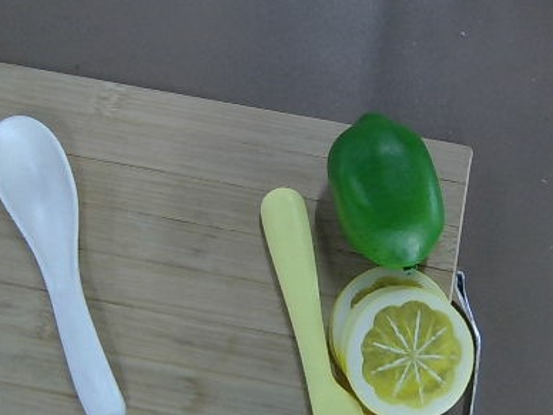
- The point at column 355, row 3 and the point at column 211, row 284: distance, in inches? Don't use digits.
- Seven inches
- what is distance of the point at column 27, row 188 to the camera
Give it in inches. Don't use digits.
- Thirteen inches
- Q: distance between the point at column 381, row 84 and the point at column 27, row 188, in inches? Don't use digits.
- Seven inches
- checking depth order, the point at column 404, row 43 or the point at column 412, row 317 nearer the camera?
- The point at column 412, row 317
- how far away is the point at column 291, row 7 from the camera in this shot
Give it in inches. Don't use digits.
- Fourteen inches
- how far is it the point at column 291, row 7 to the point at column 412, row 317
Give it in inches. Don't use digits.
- Seven inches
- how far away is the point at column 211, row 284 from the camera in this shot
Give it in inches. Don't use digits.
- Thirteen inches
